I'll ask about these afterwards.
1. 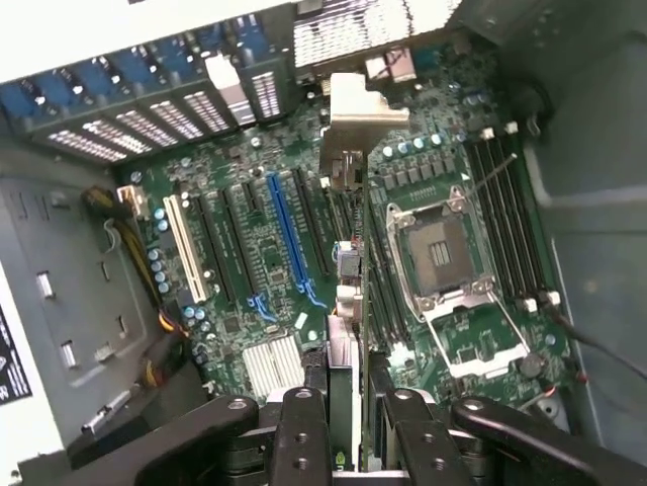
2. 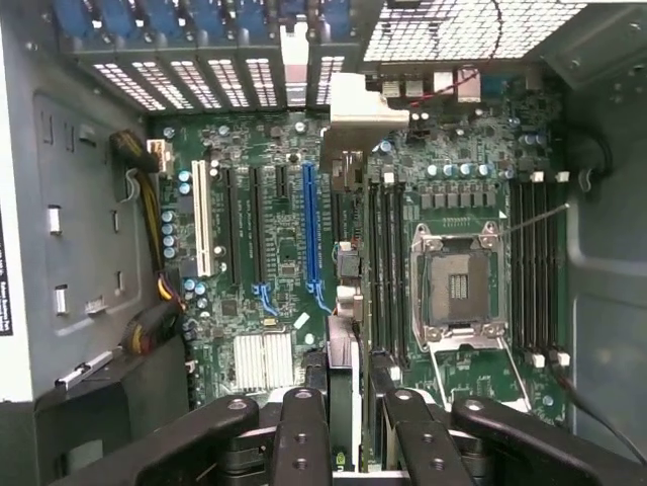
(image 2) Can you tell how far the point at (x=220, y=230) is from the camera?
30.6 cm
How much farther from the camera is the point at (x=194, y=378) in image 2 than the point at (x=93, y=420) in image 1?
10.4 cm
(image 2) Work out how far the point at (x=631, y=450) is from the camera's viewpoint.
26.3 cm
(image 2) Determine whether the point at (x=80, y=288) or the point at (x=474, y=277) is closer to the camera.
The point at (x=80, y=288)
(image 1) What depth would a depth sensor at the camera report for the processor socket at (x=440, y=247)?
33.2 cm
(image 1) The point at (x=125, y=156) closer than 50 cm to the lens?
Yep
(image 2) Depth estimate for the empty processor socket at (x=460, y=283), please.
31.8 cm
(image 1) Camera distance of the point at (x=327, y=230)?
32.6 cm
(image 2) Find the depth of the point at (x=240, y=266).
30.6 cm
